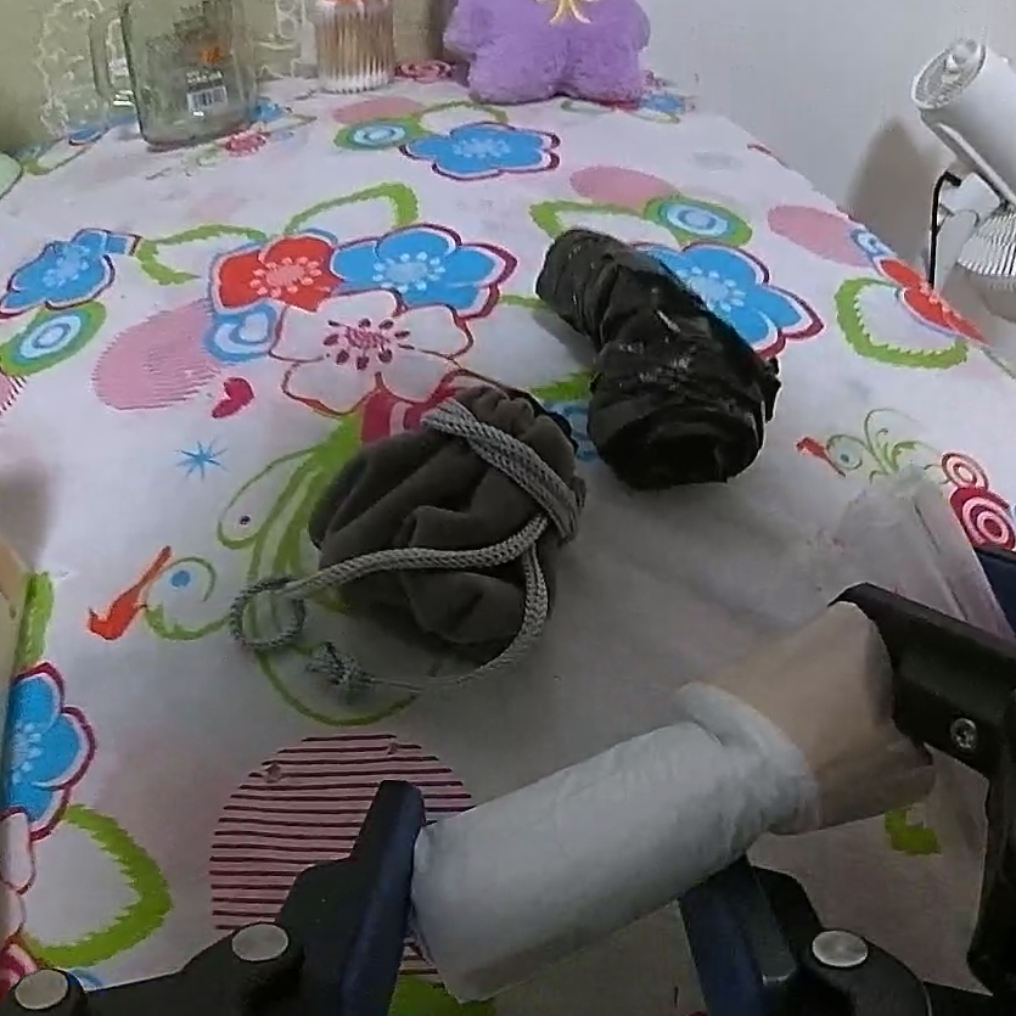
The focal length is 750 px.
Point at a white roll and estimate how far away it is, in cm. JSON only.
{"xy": [565, 860], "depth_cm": 9.6}
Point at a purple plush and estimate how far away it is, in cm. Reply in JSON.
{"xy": [544, 20], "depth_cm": 36.1}
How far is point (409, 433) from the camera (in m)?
0.159
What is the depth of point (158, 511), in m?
0.188
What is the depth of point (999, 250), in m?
0.538
